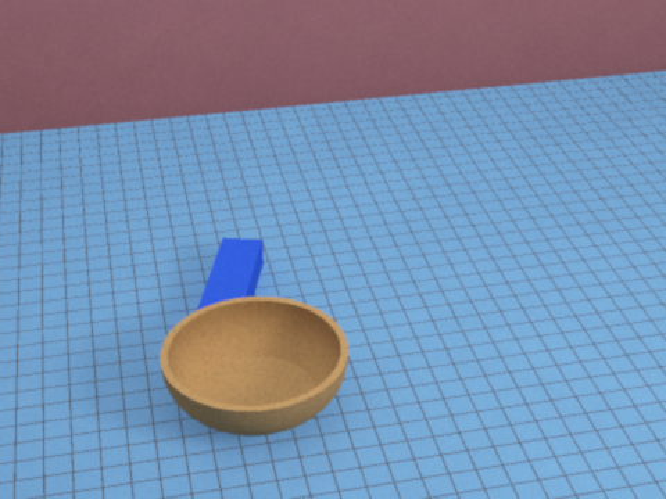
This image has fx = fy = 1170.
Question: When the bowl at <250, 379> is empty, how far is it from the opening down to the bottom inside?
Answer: 0.032m

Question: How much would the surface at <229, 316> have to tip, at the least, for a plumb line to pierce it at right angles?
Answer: 80 deg

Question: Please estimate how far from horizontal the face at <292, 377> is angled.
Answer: 0 deg

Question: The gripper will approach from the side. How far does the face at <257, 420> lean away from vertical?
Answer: 9 deg

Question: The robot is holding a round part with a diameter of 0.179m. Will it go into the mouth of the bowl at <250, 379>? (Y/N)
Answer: N

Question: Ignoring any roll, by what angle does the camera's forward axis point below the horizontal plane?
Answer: 33 deg

